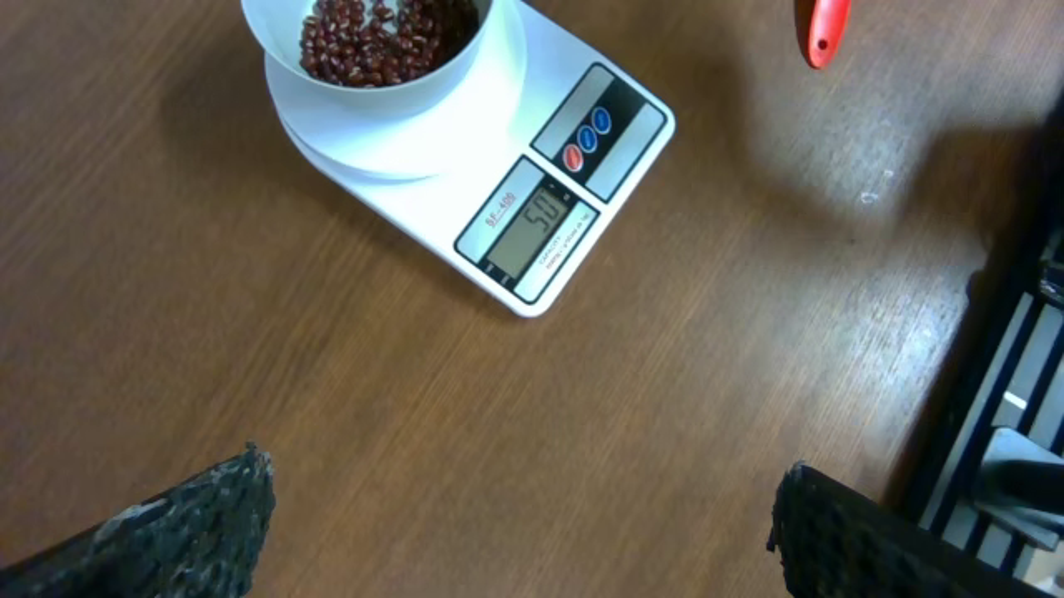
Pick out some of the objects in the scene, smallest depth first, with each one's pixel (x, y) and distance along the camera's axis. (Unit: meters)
white bowl: [276, 25]; 0.262 m
white digital kitchen scale: [514, 176]; 0.302 m

